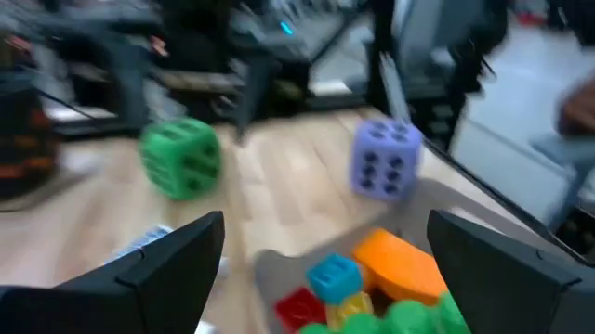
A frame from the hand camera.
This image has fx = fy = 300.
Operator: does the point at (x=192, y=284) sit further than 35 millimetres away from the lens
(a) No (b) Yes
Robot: b
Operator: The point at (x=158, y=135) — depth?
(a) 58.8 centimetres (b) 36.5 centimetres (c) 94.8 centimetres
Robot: b
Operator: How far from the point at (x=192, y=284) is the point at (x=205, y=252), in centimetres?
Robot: 1.0 centimetres
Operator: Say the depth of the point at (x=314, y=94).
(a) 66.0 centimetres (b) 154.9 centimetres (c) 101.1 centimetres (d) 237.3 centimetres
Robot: a
